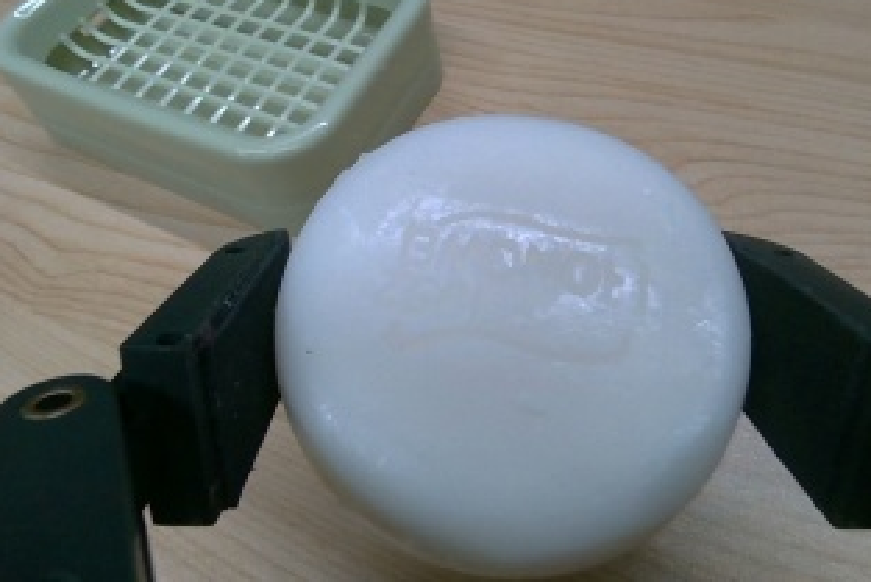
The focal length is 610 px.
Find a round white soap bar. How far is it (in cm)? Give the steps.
Location: (513, 318)
Edges: (279, 346), (747, 346)
Span in pixels = 747 - 279 = 468 px
Real span ≈ 5.9 cm
Distance = focal length × real span / span in pixels = 610 × 5.9 / 468 = 7.7 cm
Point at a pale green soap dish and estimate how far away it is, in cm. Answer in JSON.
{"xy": [215, 57], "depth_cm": 19.4}
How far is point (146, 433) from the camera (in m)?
0.068
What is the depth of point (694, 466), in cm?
7.0
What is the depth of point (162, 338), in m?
0.068
